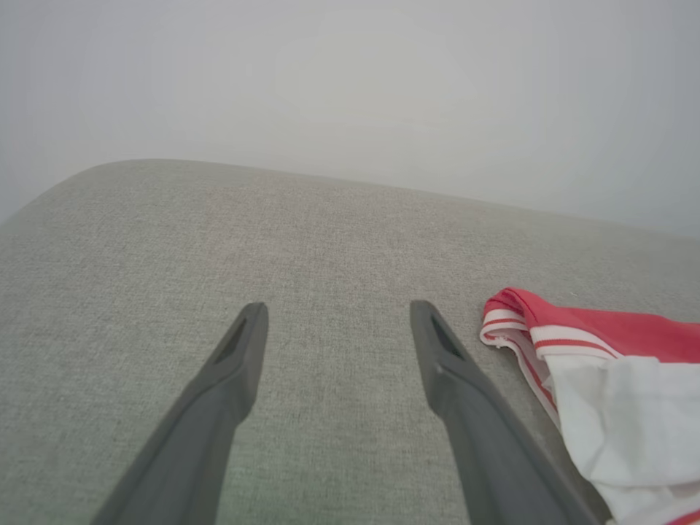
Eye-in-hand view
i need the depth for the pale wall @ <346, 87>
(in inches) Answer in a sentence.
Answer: In camera coordinates, the pale wall @ <346, 87> has a depth of 21.3 inches.
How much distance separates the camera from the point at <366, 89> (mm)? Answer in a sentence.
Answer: The distance between the lens and the point at <366, 89> is 541 millimetres.
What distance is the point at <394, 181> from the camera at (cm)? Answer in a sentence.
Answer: The point at <394, 181> sits 62.4 centimetres from the camera.
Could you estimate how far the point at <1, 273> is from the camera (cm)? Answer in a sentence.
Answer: The z-distance from the camera to the point at <1, 273> is 23.0 centimetres.
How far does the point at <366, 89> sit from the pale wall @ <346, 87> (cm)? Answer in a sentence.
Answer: From the pale wall @ <346, 87> to the point at <366, 89> it is 2.9 centimetres.
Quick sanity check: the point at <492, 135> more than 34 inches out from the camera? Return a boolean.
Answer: False
